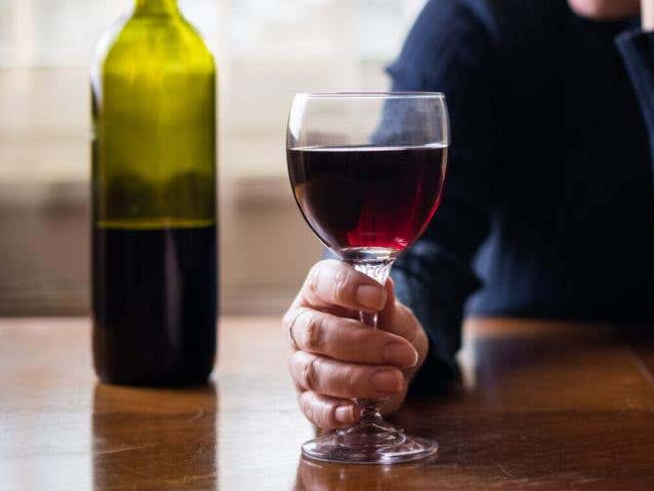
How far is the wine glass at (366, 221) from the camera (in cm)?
76.7
